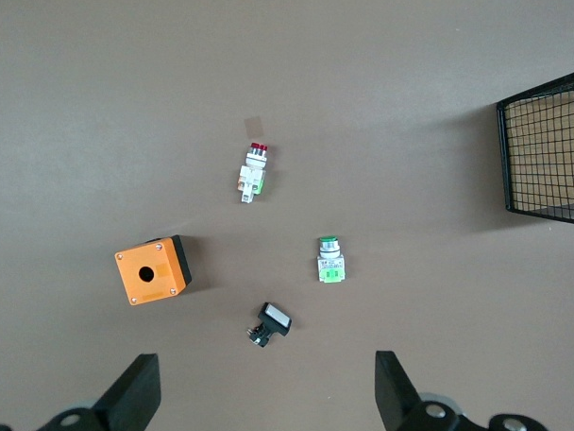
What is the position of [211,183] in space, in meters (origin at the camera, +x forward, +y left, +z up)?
(0.545, 0.112, 0.047)

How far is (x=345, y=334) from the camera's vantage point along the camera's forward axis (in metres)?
0.563

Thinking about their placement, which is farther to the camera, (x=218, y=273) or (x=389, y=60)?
(x=218, y=273)

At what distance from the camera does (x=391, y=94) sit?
0.516 metres

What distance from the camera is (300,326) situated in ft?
1.854

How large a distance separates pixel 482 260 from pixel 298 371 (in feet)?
1.085

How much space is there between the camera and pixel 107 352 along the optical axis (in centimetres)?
58.7

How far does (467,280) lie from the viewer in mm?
543

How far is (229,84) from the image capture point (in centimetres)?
52.6

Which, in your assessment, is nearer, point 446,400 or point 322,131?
point 322,131

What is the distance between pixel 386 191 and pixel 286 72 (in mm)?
222

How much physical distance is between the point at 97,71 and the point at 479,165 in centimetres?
56.8

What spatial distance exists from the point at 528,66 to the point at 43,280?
2.579ft

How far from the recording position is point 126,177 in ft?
1.805

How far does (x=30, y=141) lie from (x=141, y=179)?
176mm

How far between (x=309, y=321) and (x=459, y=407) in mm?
279

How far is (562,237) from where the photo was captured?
52.8 centimetres

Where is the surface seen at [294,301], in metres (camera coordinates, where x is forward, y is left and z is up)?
(0.561, -0.011, -0.133)

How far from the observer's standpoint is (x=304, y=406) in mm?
582

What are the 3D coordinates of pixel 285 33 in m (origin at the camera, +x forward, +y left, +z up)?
(0.514, 0.002, 0.254)

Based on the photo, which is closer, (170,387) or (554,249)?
(554,249)
